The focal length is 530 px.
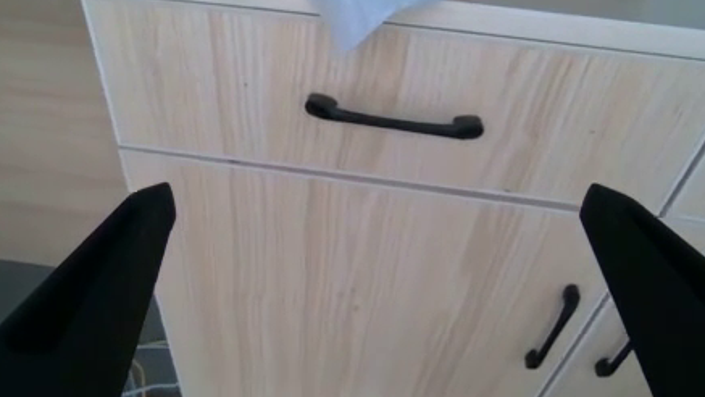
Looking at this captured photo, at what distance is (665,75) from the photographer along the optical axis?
349mm

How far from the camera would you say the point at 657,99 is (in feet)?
1.18

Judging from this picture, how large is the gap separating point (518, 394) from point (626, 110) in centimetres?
37.3

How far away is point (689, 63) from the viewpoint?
0.34 metres

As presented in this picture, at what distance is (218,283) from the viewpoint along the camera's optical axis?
1.757ft

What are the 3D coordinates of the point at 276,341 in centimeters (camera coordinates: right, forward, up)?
(-8.4, 58.9, -16.1)

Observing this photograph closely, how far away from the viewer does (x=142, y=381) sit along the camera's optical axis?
1.10 metres

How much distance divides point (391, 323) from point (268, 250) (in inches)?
6.00

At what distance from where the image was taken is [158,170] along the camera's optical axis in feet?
1.46

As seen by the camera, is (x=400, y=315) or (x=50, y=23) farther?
(x=50, y=23)

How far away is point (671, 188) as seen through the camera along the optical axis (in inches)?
15.92

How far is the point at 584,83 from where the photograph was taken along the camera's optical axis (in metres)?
0.36

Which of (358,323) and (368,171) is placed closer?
(368,171)

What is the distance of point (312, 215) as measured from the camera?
0.46 metres

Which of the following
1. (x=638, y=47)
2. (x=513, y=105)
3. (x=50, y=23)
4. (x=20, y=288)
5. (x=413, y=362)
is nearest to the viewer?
(x=638, y=47)

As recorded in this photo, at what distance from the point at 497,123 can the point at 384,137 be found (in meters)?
0.08

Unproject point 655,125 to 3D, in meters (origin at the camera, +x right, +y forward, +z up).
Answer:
(0.211, 0.372, 0.051)

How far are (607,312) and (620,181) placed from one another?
15.8 centimetres

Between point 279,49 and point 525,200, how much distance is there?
0.22 m

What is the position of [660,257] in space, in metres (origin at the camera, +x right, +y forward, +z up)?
(0.059, 0.101, -0.011)

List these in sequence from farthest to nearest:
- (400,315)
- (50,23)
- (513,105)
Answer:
(50,23), (400,315), (513,105)

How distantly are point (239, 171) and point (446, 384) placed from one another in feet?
1.17

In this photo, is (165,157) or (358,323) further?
(358,323)
